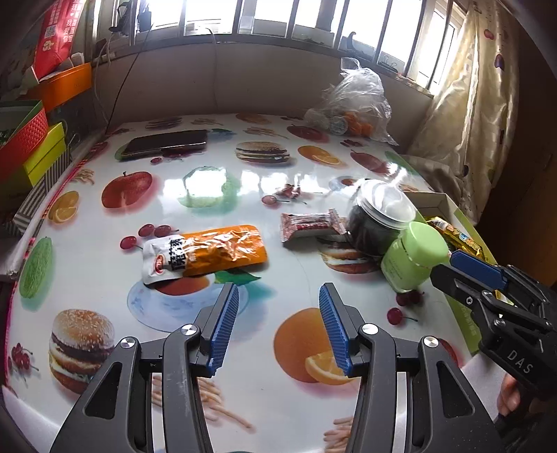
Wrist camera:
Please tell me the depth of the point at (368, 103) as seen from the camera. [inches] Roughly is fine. 16
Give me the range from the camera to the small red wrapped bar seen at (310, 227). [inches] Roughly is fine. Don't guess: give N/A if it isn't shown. 9
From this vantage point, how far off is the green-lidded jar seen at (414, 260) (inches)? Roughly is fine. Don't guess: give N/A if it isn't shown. 7
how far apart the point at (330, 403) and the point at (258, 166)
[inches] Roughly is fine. 12
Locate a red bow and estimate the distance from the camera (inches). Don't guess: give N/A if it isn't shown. N/A
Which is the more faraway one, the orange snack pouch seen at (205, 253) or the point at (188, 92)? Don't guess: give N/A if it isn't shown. point at (188, 92)
